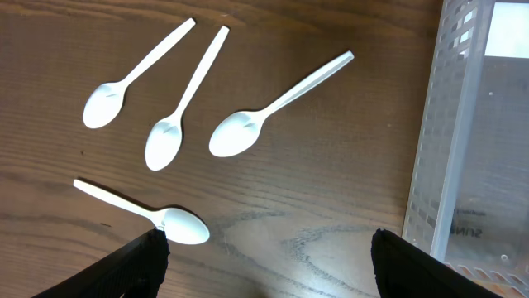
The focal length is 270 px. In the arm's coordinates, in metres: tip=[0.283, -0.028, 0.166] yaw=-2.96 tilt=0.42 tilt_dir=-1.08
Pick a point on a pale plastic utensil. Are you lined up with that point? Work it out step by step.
Pale plastic utensil: pixel (186, 230)
Going straight down, the gripper lands at: (289, 173)
Gap right in the image: about -0.111 m
Gap up in the image: about -0.066 m
Image right, in the arm's axes = (cos(yaw), sin(yaw)) = (cos(-2.96), sin(-2.96)) = (-0.984, -0.181)
Image up, in the arm's axes = (-sin(yaw), cos(yaw)) = (0.181, -0.984)
Move = gap right * image right + gap up * image up = -0.111 * (-0.984, -0.181) + (-0.066) * (0.181, -0.984) = (0.097, 0.085) m
Target = tip + move = (0.283, -0.028) + (0.097, 0.085) = (0.380, 0.057) m
Distance to move = sqrt(0.097^2 + 0.085^2) = 0.129 m
Lined up (within 0.02 m)? 0.129 >= 0.02, so no
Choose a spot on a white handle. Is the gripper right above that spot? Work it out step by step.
White handle: pixel (180, 31)
Going straight down, the gripper lands at: (289, 173)
Gap right in the image: about -0.115 m
Gap up in the image: about 0.143 m
Image right, in the arm's axes = (cos(yaw), sin(yaw)) = (cos(-2.96), sin(-2.96)) = (-0.984, -0.181)
Image up, in the arm's axes = (-sin(yaw), cos(yaw)) = (0.181, -0.984)
Move = gap right * image right + gap up * image up = -0.115 * (-0.984, -0.181) + 0.143 * (0.181, -0.984) = (0.139, -0.120) m
Target = tip + move = (0.283, -0.028) + (0.139, -0.120) = (0.422, -0.148) m
Distance to move = sqrt(0.139^2 + (-0.120)^2) = 0.184 m
Lined up (within 0.02 m)? 0.184 >= 0.02, so no
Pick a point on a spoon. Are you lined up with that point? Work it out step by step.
Spoon: pixel (235, 133)
Going straight down, the gripper lands at: (289, 173)
Gap right in the image: about -0.055 m
Gap up in the image: about 0.040 m
Image right, in the arm's axes = (cos(yaw), sin(yaw)) = (cos(-2.96), sin(-2.96)) = (-0.984, -0.181)
Image up, in the arm's axes = (-sin(yaw), cos(yaw)) = (0.181, -0.984)
Move = gap right * image right + gap up * image up = -0.055 * (-0.984, -0.181) + 0.040 * (0.181, -0.984) = (0.061, -0.029) m
Target = tip + move = (0.283, -0.028) + (0.061, -0.029) = (0.344, -0.057) m
Distance to move = sqrt(0.061^2 + (-0.029)^2) = 0.068 m
Lined up (within 0.02 m)? 0.068 >= 0.02, so no
